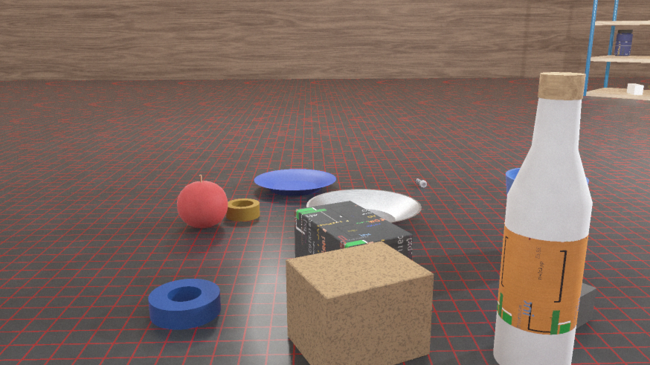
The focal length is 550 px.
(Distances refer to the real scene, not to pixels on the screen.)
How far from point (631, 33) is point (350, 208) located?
222.0 centimetres

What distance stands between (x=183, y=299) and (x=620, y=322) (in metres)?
0.416

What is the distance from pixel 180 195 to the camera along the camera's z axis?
736mm

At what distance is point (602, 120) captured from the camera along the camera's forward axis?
1648mm

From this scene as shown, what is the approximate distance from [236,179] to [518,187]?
2.204 ft

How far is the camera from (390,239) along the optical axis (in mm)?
532

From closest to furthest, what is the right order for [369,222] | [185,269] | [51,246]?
[369,222]
[185,269]
[51,246]

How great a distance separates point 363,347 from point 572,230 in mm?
177

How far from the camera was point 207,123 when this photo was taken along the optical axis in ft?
5.307

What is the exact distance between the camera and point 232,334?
0.489 meters

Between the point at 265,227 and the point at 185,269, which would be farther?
the point at 265,227

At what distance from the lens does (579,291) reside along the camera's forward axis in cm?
41.3

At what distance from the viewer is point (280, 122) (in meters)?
1.640

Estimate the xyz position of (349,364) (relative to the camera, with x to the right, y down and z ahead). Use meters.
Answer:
(0.019, 0.140, 0.421)

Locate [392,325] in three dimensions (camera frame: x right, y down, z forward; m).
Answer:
(0.053, 0.112, 0.430)

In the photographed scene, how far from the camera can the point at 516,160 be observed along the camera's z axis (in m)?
1.140

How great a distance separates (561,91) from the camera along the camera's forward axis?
1.241 feet

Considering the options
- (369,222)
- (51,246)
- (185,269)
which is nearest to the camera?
(369,222)

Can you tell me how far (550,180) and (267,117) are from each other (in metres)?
1.412

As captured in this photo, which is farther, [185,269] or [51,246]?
[51,246]

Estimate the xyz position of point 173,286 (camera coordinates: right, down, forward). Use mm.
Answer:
(-149, 102, 538)

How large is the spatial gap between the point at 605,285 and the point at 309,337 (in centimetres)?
34.1
